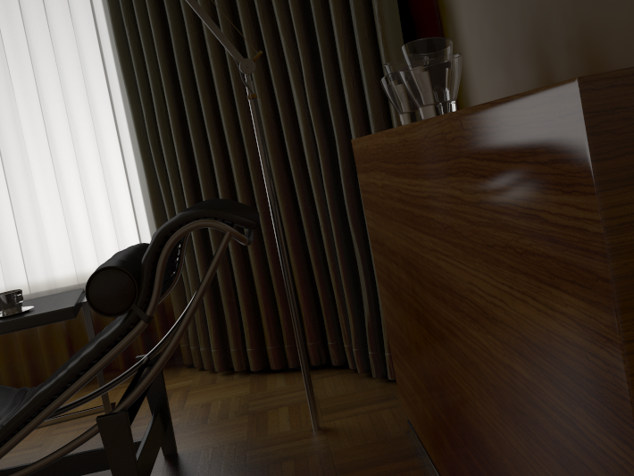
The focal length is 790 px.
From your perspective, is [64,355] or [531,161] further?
[64,355]

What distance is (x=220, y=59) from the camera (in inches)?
126

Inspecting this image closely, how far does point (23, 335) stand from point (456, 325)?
293cm

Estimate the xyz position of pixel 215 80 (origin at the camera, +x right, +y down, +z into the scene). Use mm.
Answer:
(-416, -645, 3224)

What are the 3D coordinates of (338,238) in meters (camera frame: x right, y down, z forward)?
(0.08, 0.00, 2.98)

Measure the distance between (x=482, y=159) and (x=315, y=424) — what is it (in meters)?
1.75

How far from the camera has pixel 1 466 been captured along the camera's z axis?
2848 mm

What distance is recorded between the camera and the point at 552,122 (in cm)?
72

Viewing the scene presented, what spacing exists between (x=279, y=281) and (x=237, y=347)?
379 mm

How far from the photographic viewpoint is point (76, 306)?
2829 mm

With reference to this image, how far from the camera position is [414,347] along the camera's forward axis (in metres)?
1.87

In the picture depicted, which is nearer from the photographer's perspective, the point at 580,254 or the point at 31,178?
the point at 580,254

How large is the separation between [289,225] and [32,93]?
1.46 metres

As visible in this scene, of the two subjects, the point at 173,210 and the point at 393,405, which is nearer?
the point at 393,405

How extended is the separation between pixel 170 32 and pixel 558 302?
2.90 metres

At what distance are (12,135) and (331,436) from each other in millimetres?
2184

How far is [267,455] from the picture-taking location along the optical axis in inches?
96.4

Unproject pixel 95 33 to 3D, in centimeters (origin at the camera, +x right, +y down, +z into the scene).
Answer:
(-104, -96, 369)

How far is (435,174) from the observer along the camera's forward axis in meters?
1.27

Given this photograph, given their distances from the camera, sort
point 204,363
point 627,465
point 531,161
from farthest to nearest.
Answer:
point 204,363 → point 531,161 → point 627,465

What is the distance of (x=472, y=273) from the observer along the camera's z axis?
115 centimetres

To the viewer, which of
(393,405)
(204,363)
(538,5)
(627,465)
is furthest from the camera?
(204,363)

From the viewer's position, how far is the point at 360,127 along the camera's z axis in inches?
110
